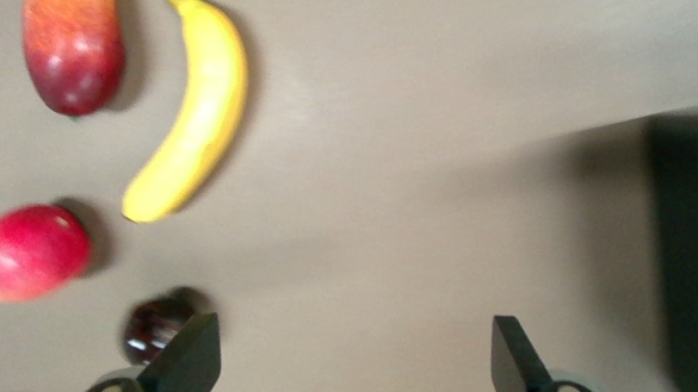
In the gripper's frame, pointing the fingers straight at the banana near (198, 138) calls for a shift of 0.13 m to the left and 0.07 m up.
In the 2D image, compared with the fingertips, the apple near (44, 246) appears higher.
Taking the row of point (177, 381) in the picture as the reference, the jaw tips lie above it.
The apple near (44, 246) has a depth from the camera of 0.36 m.
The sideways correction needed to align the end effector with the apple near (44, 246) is 0.26 m to the left.
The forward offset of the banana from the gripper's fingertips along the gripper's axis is 0.18 m.
